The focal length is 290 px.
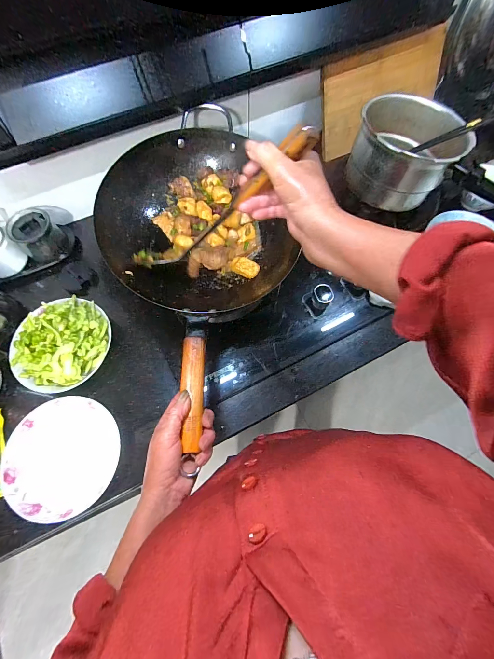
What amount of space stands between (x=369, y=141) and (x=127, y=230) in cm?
45.1

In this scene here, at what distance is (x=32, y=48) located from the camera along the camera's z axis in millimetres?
393

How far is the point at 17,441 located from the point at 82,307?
239 millimetres

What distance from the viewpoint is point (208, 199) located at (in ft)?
1.772

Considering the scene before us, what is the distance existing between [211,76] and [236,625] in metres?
0.666

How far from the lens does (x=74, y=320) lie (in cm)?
49.4

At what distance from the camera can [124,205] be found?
0.497 metres

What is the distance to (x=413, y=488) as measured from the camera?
0.558 feet

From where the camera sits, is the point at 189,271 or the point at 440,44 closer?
the point at 189,271

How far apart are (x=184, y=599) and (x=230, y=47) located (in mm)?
690

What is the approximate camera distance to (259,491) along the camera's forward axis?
0.207 metres

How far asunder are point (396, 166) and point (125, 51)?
464 millimetres

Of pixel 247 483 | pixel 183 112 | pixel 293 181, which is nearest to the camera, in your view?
pixel 247 483

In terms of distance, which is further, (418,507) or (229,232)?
(229,232)

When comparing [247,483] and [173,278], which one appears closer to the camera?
[247,483]

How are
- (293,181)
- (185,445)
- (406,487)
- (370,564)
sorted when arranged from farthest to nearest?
(185,445), (293,181), (406,487), (370,564)

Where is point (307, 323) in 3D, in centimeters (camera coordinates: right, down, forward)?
(11.8, -1.1, 56.1)

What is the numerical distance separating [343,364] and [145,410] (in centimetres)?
37.4

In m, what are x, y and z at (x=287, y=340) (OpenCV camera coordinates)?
(0.077, 0.021, 0.551)

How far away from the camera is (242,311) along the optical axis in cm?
54.4

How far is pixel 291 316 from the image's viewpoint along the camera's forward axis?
56.2cm

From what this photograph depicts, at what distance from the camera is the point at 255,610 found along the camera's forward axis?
144 mm

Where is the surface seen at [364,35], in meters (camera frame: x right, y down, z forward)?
(0.235, -0.585, 0.574)
